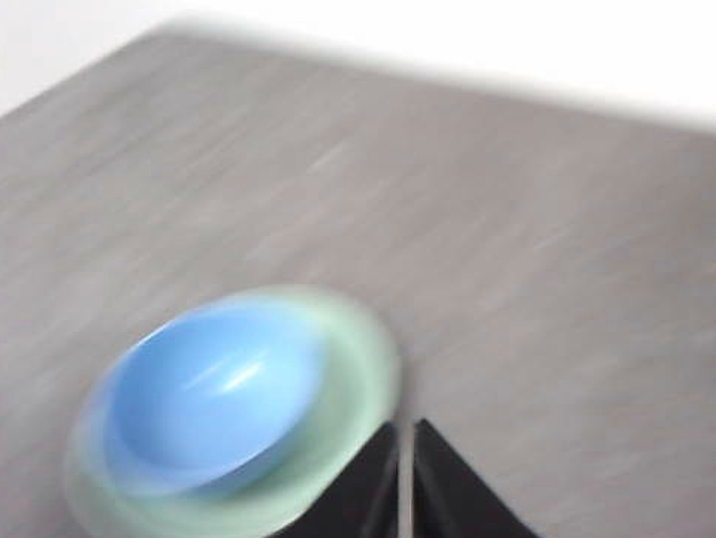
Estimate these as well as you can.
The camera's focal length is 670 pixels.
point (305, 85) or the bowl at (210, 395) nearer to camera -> the bowl at (210, 395)
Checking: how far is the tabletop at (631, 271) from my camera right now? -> about 54.7 centimeters
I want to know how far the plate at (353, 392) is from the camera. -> about 47.6 centimeters
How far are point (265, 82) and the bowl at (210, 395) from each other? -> about 50.4 centimeters
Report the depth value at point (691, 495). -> about 39.6 centimeters
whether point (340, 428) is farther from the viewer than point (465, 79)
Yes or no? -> no
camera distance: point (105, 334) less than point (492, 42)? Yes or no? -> yes
